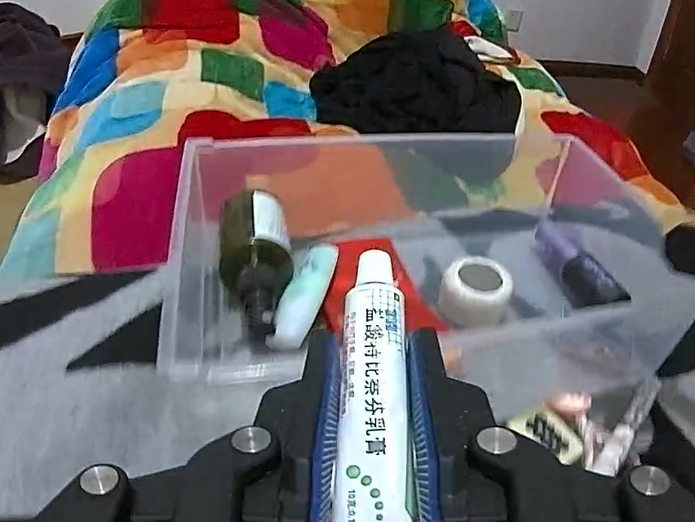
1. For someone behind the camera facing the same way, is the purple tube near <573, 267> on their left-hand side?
No.
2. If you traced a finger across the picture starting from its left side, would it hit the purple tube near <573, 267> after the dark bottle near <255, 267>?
Yes.
